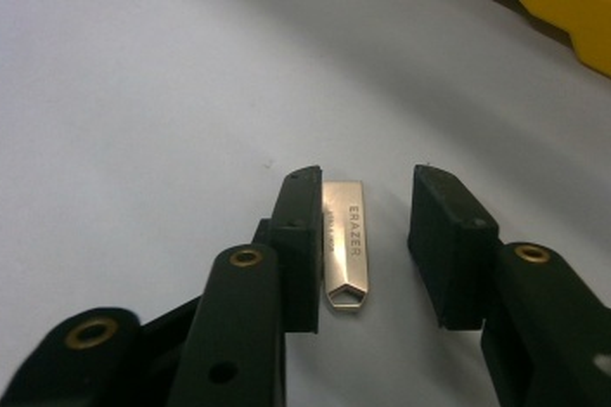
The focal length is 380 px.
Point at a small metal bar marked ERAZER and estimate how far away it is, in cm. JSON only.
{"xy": [347, 248], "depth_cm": 10.2}
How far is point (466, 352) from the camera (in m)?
0.10
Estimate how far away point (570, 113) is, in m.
0.13
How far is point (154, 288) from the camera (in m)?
0.10
